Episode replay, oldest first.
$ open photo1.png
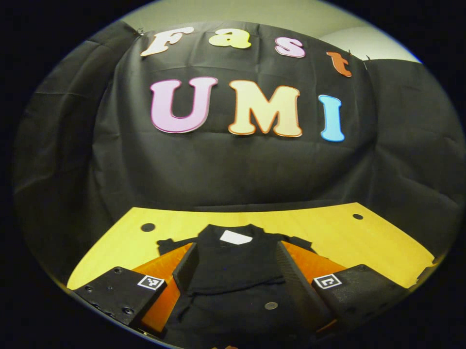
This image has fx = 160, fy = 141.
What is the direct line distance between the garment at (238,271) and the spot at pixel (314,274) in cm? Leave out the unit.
21.4
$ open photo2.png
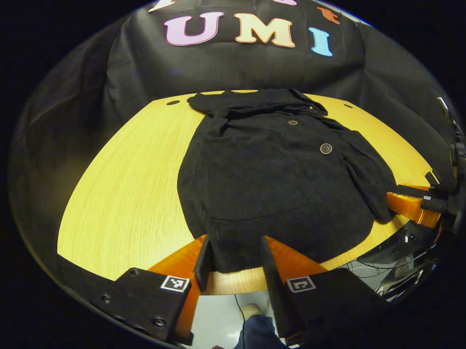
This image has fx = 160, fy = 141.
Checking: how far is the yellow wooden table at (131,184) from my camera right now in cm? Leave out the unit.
19.0
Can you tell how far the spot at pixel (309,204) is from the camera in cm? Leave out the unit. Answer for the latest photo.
15.2
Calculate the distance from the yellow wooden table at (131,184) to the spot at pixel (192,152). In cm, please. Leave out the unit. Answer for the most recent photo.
10.8
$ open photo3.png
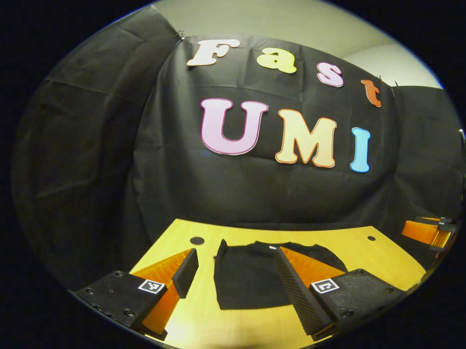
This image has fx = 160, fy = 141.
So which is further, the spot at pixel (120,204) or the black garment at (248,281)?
spot at pixel (120,204)
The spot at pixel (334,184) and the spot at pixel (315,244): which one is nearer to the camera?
spot at pixel (315,244)
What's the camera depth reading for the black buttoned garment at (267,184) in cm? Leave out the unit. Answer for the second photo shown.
17.8
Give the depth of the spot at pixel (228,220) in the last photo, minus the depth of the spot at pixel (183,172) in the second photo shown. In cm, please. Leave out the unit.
53.6
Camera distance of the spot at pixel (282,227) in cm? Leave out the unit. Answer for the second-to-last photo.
13.8
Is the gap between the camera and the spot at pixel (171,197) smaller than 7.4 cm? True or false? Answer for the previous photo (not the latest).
False.
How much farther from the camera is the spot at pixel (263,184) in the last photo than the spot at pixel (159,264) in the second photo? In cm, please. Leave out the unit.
61.7
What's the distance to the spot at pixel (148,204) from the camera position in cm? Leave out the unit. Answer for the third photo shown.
72.6
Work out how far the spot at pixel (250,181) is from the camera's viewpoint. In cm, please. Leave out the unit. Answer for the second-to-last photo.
18.2
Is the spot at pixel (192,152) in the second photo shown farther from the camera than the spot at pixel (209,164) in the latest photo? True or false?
False.
